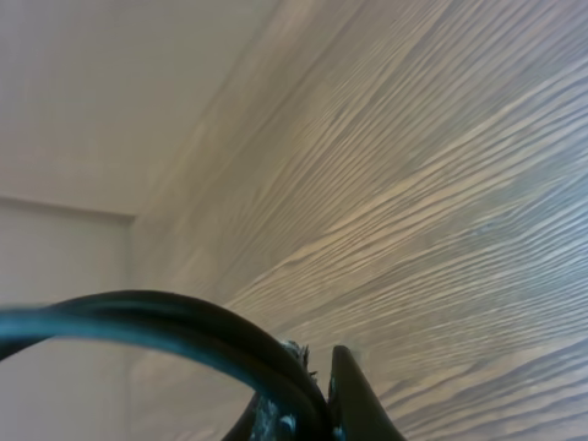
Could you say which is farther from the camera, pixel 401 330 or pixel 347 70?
pixel 347 70

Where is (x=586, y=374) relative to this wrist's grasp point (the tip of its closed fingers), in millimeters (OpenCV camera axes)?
(164, 56, 125)

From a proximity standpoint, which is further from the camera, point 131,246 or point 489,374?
point 131,246

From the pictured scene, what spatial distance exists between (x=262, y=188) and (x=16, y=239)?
72.0 centimetres

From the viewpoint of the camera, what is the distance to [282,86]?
545mm

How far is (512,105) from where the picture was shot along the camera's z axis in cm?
27.5

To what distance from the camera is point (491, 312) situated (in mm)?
271

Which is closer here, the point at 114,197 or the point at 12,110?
the point at 12,110

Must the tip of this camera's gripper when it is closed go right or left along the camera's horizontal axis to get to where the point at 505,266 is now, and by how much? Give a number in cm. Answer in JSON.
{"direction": "right", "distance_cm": 14.0}

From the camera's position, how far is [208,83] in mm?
713

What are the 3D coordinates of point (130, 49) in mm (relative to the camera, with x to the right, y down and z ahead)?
(-250, -264, 632)

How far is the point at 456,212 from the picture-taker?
303 mm

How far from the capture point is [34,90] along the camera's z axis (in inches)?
26.71

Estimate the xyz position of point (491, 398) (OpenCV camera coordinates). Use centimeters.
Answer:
(13.7, 12.3, 26.3)

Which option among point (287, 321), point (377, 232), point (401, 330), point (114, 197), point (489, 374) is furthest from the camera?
point (114, 197)

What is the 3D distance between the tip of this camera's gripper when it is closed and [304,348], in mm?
357

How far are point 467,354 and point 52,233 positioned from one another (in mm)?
1011

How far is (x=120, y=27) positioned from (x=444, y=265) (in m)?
0.566

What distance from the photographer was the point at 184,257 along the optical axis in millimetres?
763

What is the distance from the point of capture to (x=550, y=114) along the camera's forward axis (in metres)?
0.252

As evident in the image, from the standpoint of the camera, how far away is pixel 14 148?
0.797m

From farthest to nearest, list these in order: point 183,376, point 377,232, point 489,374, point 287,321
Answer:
point 183,376, point 287,321, point 377,232, point 489,374

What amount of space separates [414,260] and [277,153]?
0.876 feet

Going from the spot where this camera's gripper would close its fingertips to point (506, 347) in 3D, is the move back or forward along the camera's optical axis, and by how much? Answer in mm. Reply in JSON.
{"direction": "forward", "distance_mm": 164}

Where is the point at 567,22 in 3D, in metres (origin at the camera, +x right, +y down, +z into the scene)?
(0.183, -0.133, 0.249)

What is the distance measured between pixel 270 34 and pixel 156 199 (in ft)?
1.679

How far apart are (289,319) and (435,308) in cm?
20.3
